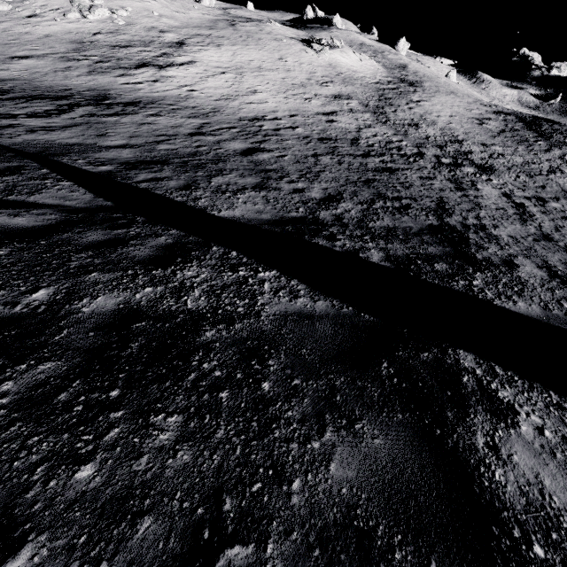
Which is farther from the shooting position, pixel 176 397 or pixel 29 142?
pixel 29 142

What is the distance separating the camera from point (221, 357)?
2609mm

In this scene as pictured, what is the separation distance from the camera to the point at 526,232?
909 centimetres

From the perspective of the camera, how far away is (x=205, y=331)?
2938 mm

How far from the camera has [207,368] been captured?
2.46m

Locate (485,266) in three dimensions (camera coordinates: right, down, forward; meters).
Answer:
(4.39, -0.38, 6.17)

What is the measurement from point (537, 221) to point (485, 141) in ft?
52.1

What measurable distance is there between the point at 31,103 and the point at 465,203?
19775 mm

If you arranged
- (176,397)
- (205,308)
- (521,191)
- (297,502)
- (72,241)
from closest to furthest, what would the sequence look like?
(297,502) < (176,397) < (205,308) < (72,241) < (521,191)

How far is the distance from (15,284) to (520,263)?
930 cm

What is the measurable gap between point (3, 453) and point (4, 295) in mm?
2022

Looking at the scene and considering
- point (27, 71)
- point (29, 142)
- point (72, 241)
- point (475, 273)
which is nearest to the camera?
point (72, 241)

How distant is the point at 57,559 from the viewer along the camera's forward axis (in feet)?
4.05

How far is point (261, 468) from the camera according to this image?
1735 mm

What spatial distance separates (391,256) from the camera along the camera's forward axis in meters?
5.91

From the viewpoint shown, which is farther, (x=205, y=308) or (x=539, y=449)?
(x=205, y=308)

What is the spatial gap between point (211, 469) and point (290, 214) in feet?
20.5

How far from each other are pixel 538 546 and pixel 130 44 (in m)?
33.7

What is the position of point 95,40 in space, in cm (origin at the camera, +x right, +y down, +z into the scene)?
(-1527, -1973, 2300)

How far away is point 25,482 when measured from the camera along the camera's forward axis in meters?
1.48

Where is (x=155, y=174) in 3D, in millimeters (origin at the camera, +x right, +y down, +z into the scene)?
(-3690, -3128, 8172)

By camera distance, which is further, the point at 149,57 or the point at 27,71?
the point at 149,57

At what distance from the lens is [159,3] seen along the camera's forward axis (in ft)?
101
